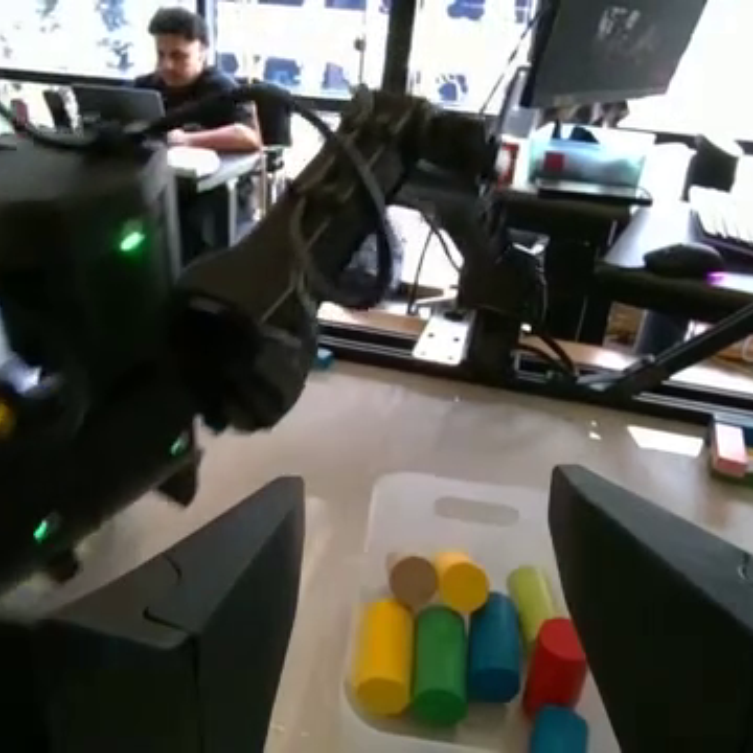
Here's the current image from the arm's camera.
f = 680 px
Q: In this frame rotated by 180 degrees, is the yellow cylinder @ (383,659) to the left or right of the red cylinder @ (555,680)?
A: right
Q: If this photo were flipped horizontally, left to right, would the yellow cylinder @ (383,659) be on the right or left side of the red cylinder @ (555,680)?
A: right
